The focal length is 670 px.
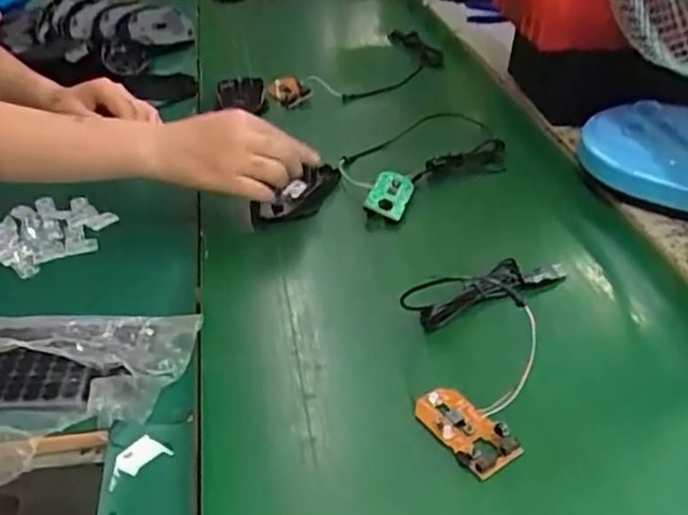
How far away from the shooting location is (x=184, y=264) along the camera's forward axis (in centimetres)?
58.8

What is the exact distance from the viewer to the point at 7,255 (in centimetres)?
56.2

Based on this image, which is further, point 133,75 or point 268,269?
point 133,75

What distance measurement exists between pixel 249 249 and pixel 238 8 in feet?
2.391

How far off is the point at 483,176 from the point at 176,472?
0.468 meters

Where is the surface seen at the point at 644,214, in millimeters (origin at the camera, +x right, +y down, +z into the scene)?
(287, -41, 649)

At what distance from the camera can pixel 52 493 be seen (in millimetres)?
492

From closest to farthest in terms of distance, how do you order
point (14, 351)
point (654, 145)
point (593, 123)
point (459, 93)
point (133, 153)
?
point (14, 351), point (133, 153), point (654, 145), point (593, 123), point (459, 93)

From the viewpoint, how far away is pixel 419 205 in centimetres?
66.1

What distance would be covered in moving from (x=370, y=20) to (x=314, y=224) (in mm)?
956

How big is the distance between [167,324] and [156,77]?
48.4cm

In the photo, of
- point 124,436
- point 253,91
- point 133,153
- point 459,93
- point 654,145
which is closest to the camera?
point 124,436

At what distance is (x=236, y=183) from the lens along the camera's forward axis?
58.7 cm

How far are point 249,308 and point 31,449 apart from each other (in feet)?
0.771

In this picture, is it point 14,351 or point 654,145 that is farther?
point 654,145

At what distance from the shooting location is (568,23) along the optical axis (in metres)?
0.751

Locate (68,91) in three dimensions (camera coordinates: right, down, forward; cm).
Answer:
(-30.2, -18.2, 73.1)

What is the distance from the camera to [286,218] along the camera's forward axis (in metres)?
0.640

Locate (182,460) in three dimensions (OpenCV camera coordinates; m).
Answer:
(-0.098, 0.123, 0.406)

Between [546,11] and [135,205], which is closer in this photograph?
[135,205]

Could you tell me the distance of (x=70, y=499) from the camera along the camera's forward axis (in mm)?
497

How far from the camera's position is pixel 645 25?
2.227ft

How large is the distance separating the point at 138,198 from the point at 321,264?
178mm
